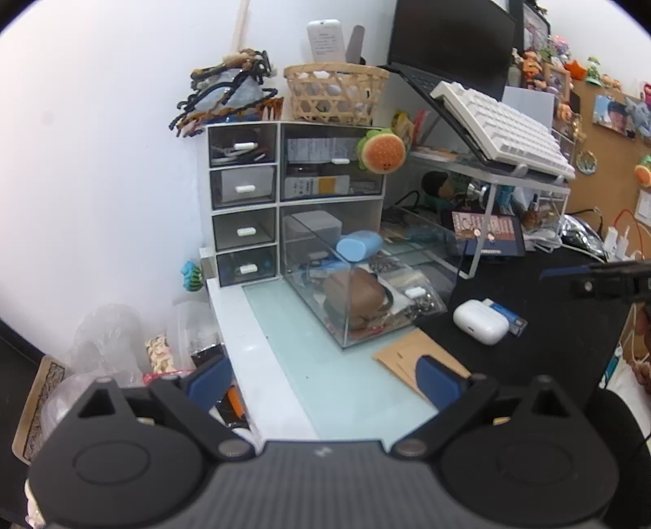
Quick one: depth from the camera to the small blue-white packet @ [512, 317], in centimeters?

28.6cm

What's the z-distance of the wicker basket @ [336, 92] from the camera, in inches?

10.0in

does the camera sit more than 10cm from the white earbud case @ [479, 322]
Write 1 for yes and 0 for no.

1

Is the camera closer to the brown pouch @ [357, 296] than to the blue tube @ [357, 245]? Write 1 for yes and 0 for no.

1

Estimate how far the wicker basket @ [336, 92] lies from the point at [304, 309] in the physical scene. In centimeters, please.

22.6cm

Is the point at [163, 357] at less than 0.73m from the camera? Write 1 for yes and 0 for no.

1

